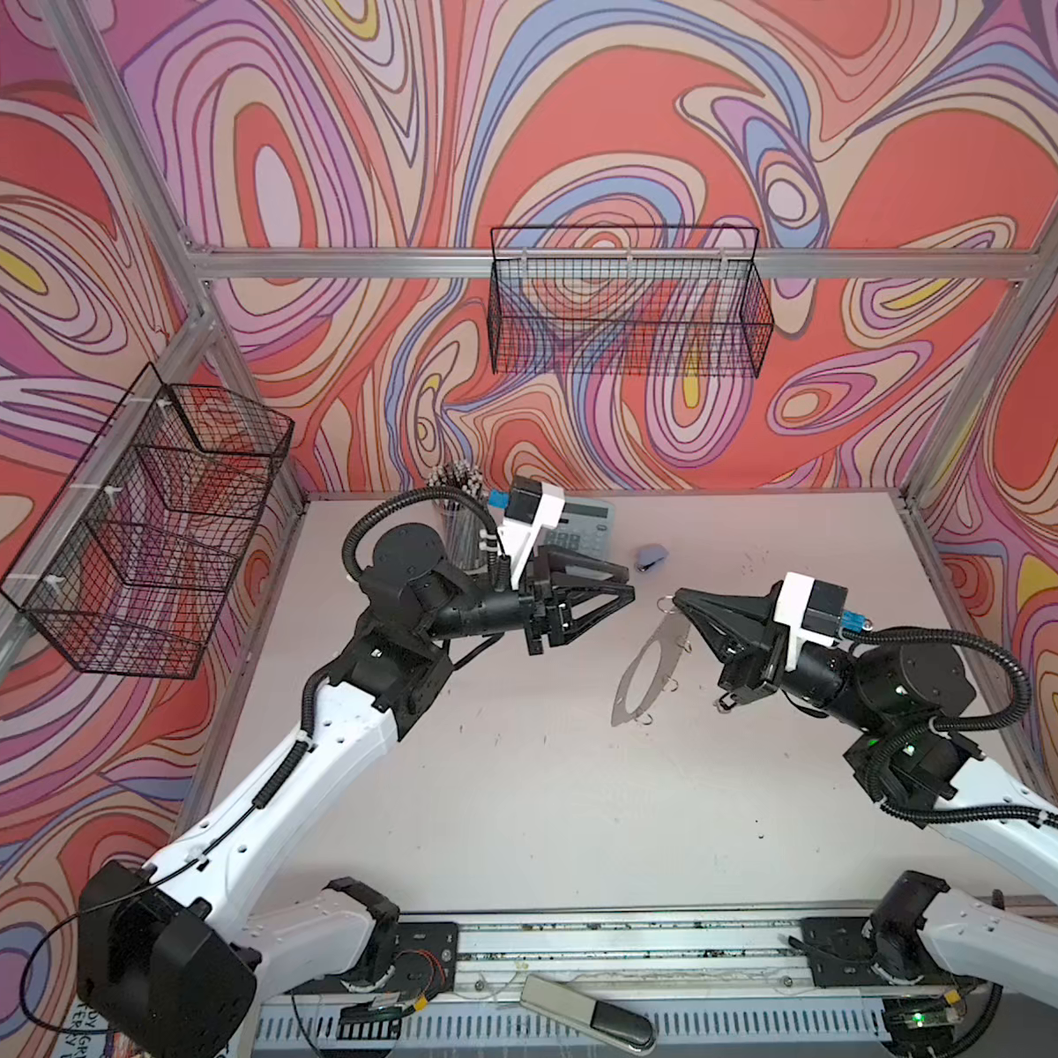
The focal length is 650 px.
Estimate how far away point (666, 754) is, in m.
0.91
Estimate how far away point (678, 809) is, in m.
0.86
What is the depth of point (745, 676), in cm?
57.1
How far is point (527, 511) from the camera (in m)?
0.55
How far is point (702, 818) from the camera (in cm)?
85.4
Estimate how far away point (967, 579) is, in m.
1.14
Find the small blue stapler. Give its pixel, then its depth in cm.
(658, 553), 113.7 cm
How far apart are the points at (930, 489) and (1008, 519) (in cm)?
24.3
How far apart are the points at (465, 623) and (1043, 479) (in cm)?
87.0
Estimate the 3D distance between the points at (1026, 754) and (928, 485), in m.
0.52
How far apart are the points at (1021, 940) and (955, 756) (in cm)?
18.2
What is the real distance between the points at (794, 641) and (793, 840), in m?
0.46
